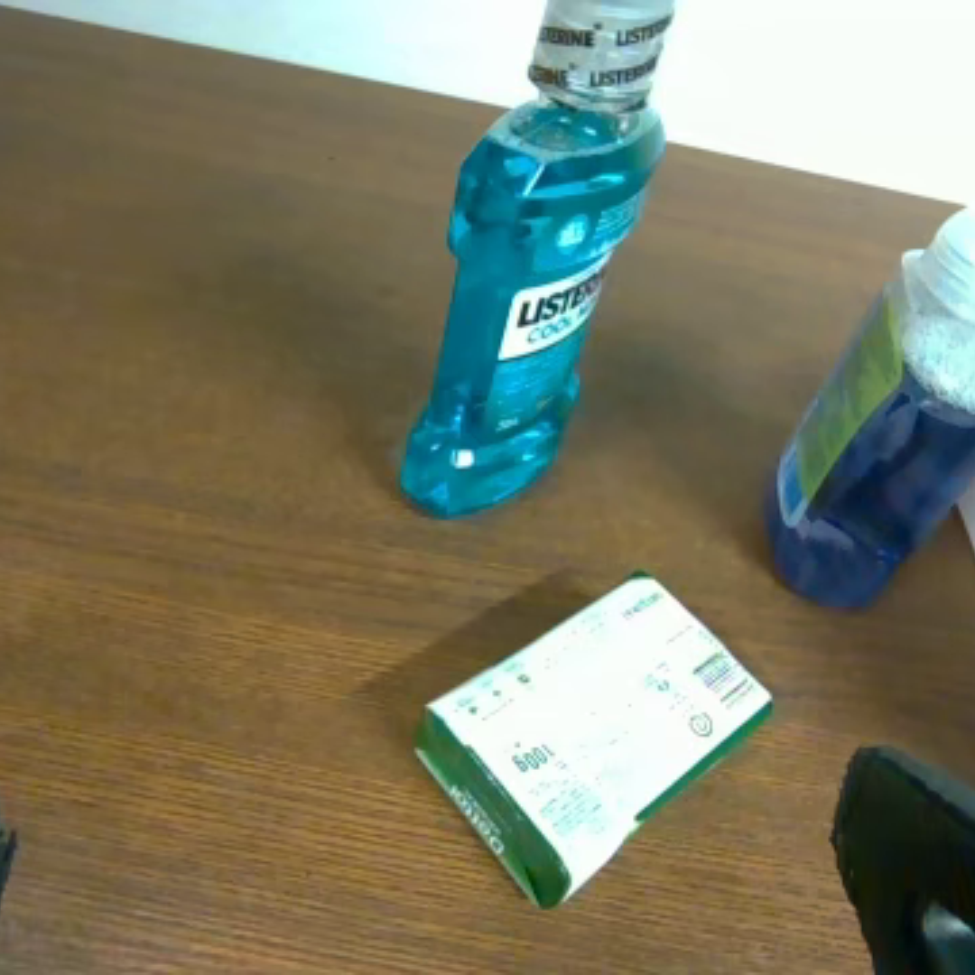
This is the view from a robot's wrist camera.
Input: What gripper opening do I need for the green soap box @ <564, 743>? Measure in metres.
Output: Roughly 0.052 metres.
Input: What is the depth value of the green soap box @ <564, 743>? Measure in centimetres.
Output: Roughly 22.7 centimetres.
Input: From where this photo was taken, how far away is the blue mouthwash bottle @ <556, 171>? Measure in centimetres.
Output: Roughly 22.8 centimetres.
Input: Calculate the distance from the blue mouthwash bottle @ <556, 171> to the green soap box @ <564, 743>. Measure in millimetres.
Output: Roughly 148 millimetres.
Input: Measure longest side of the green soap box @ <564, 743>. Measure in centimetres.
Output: Roughly 8.8 centimetres.
